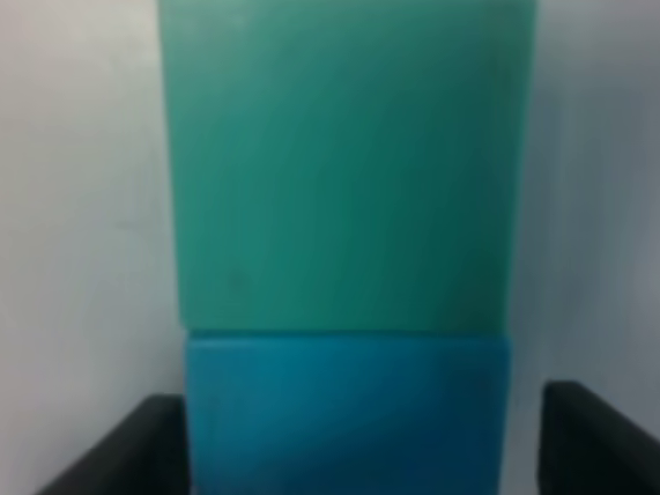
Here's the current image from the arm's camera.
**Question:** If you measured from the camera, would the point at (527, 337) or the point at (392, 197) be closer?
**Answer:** the point at (392, 197)

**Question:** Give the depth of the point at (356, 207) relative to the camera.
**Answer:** approximately 3.3 inches

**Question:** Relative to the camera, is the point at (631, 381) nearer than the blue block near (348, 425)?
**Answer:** no

